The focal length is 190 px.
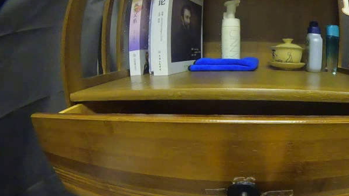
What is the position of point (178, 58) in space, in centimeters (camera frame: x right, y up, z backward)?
(0.5, 9.4, -39.2)

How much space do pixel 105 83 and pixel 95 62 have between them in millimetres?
61

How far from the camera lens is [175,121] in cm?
14.1

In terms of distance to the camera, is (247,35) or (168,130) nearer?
(168,130)

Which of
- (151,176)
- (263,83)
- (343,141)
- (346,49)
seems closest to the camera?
(343,141)

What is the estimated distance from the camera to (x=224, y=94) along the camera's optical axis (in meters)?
0.197

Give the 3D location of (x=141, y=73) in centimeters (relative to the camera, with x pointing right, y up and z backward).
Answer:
(-7.8, 6.4, -43.1)

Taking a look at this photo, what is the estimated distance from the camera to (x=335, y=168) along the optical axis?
0.100 m

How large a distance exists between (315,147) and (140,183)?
16.2 cm

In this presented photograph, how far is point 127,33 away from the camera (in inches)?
16.27

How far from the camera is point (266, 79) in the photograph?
24.9 centimetres

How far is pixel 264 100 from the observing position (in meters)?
0.186

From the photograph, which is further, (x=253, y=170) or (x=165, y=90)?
(x=165, y=90)

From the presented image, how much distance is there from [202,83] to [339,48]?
16.75 inches

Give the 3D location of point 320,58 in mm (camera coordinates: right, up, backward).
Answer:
(302, 114, -320)

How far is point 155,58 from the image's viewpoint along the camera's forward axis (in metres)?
0.372

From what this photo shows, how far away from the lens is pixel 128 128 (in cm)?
15.9

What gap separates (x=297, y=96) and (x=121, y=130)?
0.176 m

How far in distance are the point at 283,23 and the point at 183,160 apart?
0.505 meters

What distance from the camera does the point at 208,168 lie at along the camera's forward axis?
0.456 ft

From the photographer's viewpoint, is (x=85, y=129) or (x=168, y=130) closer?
(x=168, y=130)

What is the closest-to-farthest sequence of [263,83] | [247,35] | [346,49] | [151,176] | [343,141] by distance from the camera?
[343,141] → [151,176] → [263,83] → [346,49] → [247,35]

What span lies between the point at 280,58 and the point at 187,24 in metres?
0.223
